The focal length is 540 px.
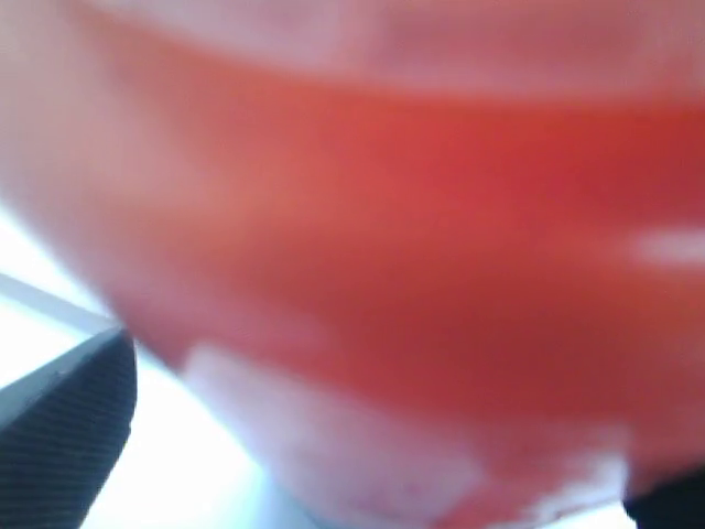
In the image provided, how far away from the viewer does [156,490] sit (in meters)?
0.15

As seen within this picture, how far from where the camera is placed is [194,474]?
0.485ft

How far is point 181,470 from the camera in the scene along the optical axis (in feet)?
0.49

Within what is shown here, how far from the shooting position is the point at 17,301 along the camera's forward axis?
6.90 inches

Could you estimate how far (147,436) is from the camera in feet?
0.50

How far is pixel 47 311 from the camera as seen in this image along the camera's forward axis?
17.3cm

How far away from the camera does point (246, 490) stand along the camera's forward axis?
14.6 centimetres

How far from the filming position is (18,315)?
0.17 m
